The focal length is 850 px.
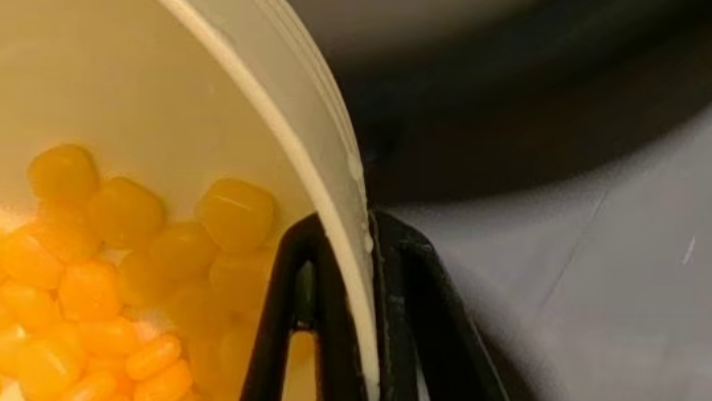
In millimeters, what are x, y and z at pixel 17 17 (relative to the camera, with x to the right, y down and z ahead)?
(-65, -35, 162)

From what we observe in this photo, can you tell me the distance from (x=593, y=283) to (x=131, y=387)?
28.9 cm

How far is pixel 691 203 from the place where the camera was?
15.29 inches

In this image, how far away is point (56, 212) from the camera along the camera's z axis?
6.93 inches

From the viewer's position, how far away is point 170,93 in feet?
0.54

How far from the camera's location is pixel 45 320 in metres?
0.18

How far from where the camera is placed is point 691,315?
419mm

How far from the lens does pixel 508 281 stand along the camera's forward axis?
0.42 m

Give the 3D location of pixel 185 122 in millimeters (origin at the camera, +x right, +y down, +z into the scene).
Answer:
(-33, -15, 166)

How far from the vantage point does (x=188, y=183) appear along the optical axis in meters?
0.17

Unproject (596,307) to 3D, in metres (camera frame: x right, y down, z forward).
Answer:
(0.115, 0.053, 0.423)

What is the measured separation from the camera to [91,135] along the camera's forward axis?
17.3 cm

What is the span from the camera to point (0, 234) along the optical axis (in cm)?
18.2
